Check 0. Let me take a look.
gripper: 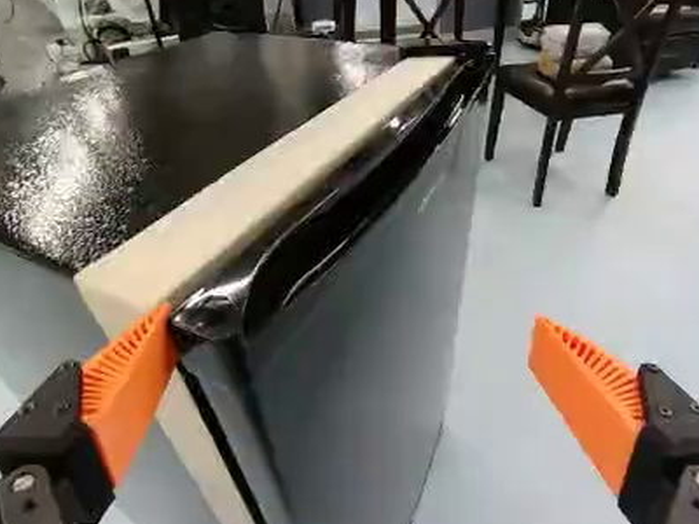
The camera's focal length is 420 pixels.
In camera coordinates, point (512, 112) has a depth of 2.4 m.
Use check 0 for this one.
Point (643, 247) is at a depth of 1.4 m.
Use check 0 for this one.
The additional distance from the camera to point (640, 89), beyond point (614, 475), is 1.3 m.
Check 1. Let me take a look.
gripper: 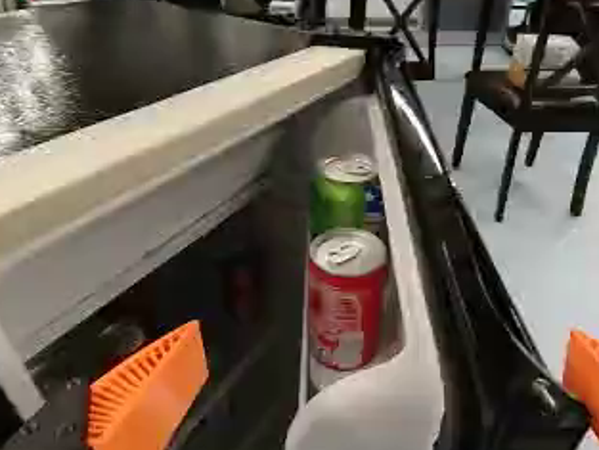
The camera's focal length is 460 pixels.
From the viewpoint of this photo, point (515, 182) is 1.9 m away.
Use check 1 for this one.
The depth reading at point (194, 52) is 0.5 m.
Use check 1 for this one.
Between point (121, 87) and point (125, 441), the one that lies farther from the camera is point (121, 87).
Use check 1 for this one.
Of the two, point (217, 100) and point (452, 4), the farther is point (452, 4).
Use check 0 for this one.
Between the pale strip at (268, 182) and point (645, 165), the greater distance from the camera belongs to point (645, 165).
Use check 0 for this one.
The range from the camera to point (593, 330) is 1.1 m.
